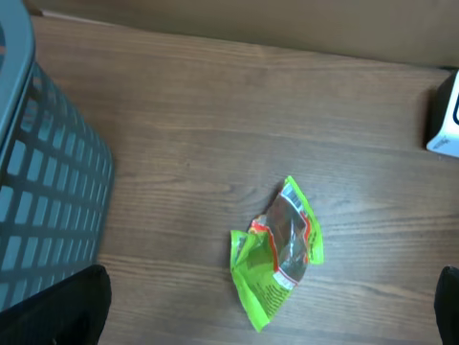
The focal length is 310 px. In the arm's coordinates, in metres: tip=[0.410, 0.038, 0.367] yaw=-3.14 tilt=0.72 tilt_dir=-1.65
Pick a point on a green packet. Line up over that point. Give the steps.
Green packet: pixel (274, 249)
Where the gripper would land: (249, 263)
Error right in the picture ≈ 0.032 m
Error up in the picture ≈ 0.018 m
Picture right, in the arm's axes = (cos(yaw), sin(yaw)) = (cos(-3.14), sin(-3.14)) = (-1.000, -0.002)
Picture up, in the arm's axes = (-sin(yaw), cos(yaw)) = (0.002, -1.000)
Move = error right × picture right + error up × picture up = 0.032 × (-1.000, -0.002) + 0.018 × (0.002, -1.000) = (-0.032, -0.018) m
Target = tip + move = (0.410, 0.038) + (-0.032, -0.018) = (0.378, 0.020) m
Distance to move = √((-0.032)² + (-0.018)²) = 0.037 m
Already lined up (within 0.02 m)? 0.037 ≥ 0.02, so no
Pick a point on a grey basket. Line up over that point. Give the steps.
Grey basket: pixel (36, 159)
Where the gripper would land: (249, 263)
Error right in the picture ≈ -0.194 m
Error up in the picture ≈ 0.088 m
Picture right, in the arm's axes = (cos(yaw), sin(yaw)) = (cos(-3.14), sin(-3.14)) = (-1.000, -0.002)
Picture up, in the arm's axes = (-sin(yaw), cos(yaw)) = (0.002, -1.000)
Move = error right × picture right + error up × picture up = -0.194 × (-1.000, -0.002) + 0.088 × (0.002, -1.000) = (0.194, -0.088) m
Target = tip + move = (0.410, 0.038) + (0.194, -0.088) = (0.604, -0.050) m
Distance to move = √(0.194² + (-0.088)²) = 0.213 m
Already lined up (within 0.02 m)? 0.213 ≥ 0.02, so no
